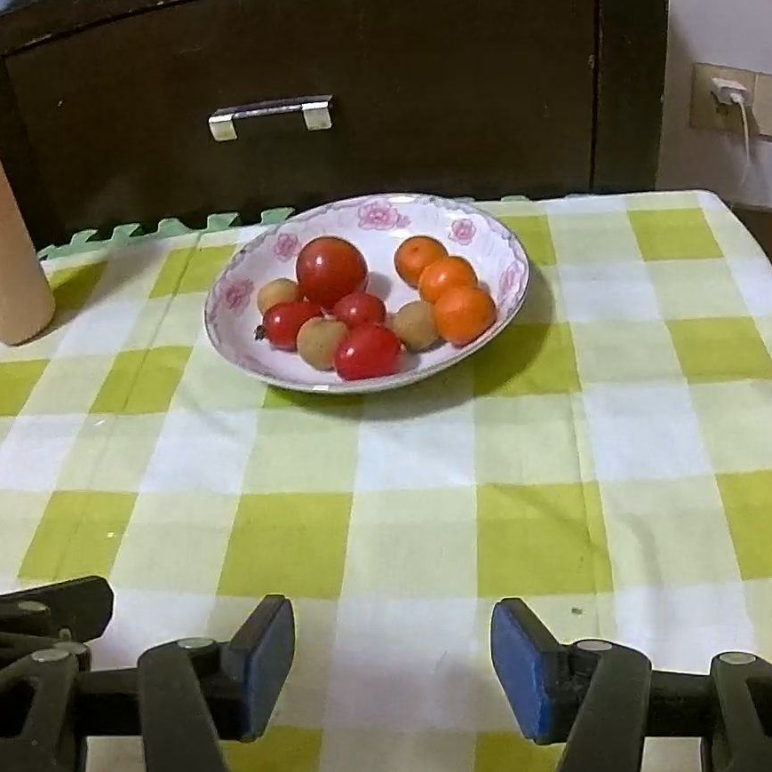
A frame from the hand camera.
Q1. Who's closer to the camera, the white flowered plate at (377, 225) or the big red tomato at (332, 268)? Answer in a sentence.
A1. In the comparison between the white flowered plate at (377, 225) and the big red tomato at (332, 268), the closer to the camera is the big red tomato.

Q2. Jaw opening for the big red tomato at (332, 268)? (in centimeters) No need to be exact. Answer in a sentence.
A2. Width-wise, the big red tomato at (332, 268) comes in at 4 centimeters.

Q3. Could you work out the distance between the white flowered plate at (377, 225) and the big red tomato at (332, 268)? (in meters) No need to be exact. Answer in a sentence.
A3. The real-world distance between the white flowered plate at (377, 225) and the big red tomato at (332, 268) is approximately 0.08 meters.

